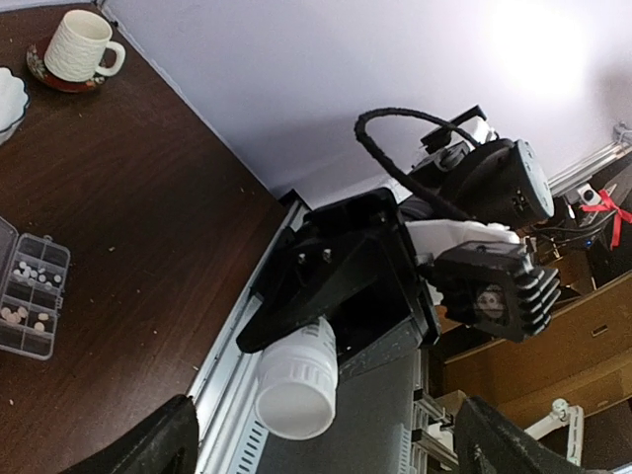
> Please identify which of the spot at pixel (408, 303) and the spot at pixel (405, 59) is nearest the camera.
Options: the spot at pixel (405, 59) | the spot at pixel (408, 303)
the spot at pixel (408, 303)
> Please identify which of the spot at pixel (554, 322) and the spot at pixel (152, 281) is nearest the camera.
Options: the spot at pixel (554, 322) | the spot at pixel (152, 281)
the spot at pixel (152, 281)
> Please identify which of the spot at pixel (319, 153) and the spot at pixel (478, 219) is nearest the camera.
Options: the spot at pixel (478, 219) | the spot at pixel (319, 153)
the spot at pixel (478, 219)
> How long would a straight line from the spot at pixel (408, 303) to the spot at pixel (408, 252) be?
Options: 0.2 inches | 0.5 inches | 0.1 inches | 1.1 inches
1.1 inches
